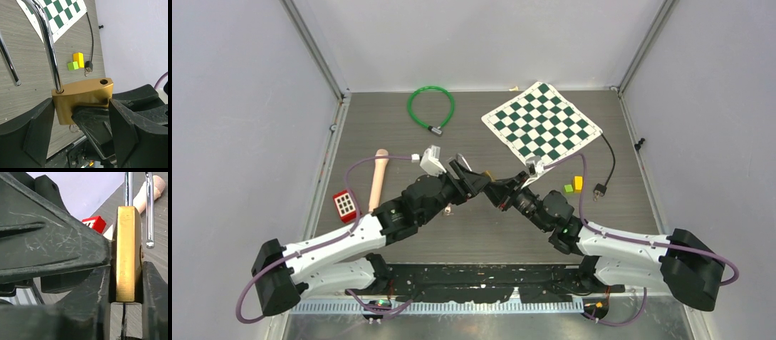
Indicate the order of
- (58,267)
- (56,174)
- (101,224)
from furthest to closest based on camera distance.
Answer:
(56,174) → (101,224) → (58,267)

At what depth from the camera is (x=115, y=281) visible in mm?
116

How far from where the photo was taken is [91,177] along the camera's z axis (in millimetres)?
758

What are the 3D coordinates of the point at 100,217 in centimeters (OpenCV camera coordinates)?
(4.3, -9.8, 62.3)

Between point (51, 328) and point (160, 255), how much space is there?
42.5 centimetres

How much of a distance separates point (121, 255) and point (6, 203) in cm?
6.7

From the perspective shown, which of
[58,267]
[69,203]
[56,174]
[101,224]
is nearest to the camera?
[58,267]

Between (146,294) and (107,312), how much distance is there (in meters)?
0.020

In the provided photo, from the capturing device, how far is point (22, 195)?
0.133m

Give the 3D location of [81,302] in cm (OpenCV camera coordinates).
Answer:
(0.0, 1.6, 8.7)

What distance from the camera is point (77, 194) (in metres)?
0.764

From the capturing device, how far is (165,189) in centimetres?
55.3

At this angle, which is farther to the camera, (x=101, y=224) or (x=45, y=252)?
(x=101, y=224)

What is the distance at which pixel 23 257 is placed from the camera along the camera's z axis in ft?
0.412

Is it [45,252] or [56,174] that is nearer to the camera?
[45,252]

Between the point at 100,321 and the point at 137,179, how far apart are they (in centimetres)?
66.9

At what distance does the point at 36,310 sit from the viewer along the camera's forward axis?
0.037 metres

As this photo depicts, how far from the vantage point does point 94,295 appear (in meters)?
0.093

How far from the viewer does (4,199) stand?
137mm

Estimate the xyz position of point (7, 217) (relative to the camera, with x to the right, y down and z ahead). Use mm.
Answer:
(-38, -20, 134)

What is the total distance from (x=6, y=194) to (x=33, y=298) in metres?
0.531

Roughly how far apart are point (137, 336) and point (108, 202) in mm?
430
